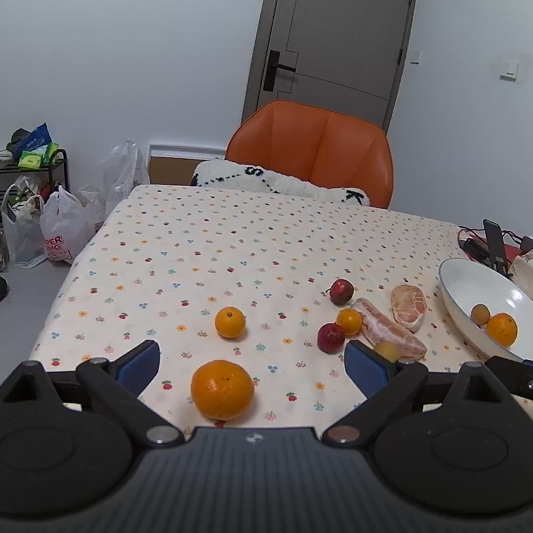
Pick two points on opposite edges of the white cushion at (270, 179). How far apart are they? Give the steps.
True size ≈ 46.5 cm
Opposite edges: (194, 170), (363, 191)
Apparent size = √((363 − 194)² + (191 − 170)²) = 170 px
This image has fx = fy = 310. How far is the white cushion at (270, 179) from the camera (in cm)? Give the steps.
Depth = focal length × true size ÷ apparent size = 310 × 46.5 ÷ 170 = 84.8 cm
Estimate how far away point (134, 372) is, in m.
0.112
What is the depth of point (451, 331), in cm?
30.3
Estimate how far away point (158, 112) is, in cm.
148.8
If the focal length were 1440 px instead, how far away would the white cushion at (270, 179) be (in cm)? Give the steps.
Depth = focal length × true size ÷ apparent size = 1440 × 46.5 ÷ 170 = 393.9 cm
